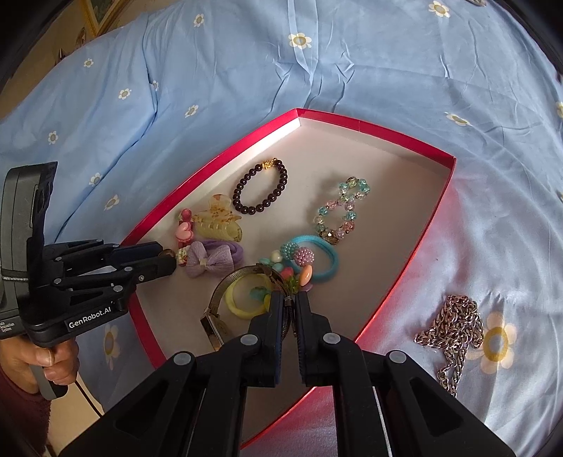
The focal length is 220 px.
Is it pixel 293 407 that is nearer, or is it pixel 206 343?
pixel 293 407

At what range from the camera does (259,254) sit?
0.543ft

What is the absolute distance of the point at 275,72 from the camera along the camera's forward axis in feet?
1.146

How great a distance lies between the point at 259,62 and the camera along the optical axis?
34.8cm

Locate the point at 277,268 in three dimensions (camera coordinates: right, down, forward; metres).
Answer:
(-0.006, 0.018, 0.143)

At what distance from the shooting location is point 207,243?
169 mm

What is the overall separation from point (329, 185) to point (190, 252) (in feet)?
0.447

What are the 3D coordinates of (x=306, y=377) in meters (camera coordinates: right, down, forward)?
(0.007, 0.046, 0.062)

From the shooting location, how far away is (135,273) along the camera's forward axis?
0.135 m

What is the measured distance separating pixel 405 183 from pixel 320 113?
0.138m

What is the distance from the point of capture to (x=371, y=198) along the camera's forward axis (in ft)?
0.568

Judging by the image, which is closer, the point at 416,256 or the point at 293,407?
the point at 293,407

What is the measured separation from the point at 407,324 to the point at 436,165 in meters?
0.156

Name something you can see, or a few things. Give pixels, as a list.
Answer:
- crystal bracelet (340, 211)
- silver chain (454, 330)
- yellow ring-shaped band (243, 299)
- blue hair tie (317, 258)

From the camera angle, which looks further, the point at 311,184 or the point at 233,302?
the point at 311,184

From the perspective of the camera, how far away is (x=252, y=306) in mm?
136

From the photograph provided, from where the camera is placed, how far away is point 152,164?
1.159ft

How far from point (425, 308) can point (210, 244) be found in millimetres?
164
